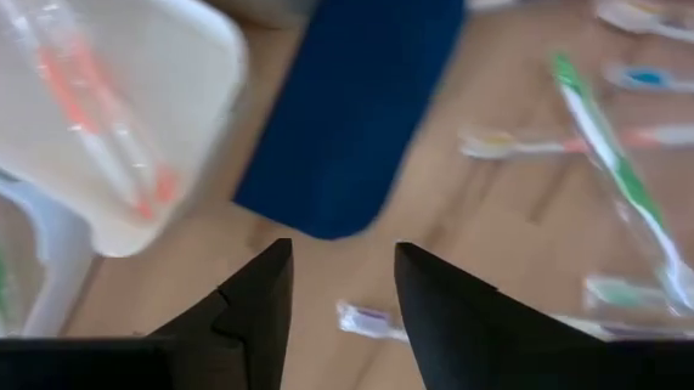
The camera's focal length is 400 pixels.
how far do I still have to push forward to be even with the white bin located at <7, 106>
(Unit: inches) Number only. 6.6
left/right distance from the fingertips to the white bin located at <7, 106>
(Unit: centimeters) left: 21.3
